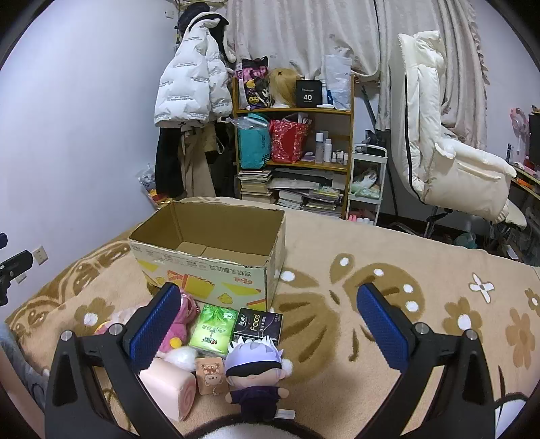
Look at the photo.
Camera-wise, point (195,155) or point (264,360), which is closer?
Point (264,360)
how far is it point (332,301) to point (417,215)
1.326 meters
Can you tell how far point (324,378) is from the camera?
0.207 meters
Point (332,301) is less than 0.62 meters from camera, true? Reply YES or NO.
YES
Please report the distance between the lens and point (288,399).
0.186 meters
